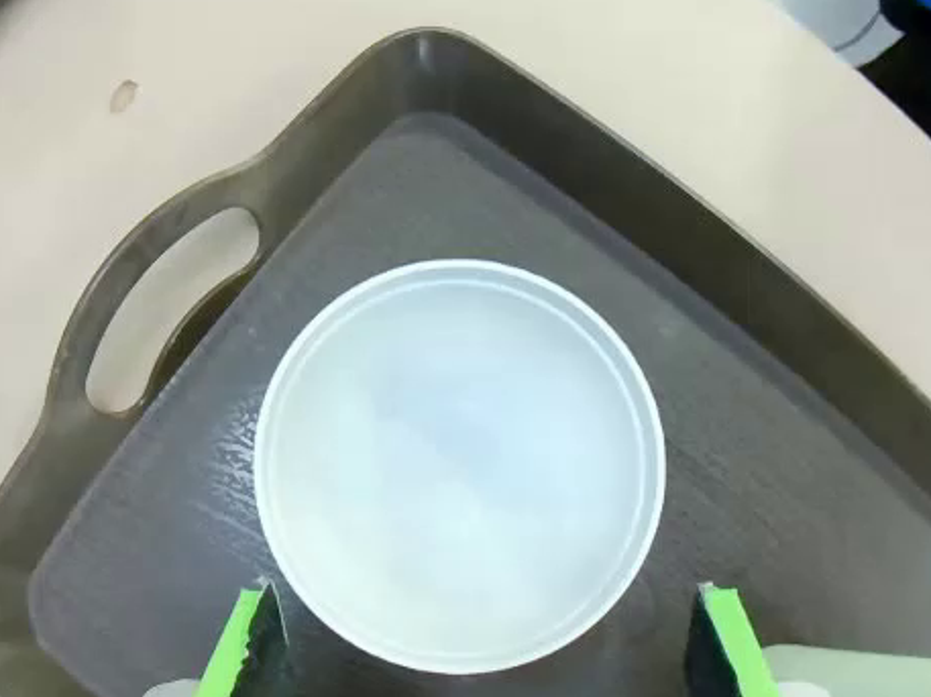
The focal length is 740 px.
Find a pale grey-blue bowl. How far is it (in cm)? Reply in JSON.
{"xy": [459, 461], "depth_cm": 24.3}
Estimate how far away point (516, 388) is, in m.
0.24
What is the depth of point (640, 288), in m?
0.27
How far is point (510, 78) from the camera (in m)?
0.25
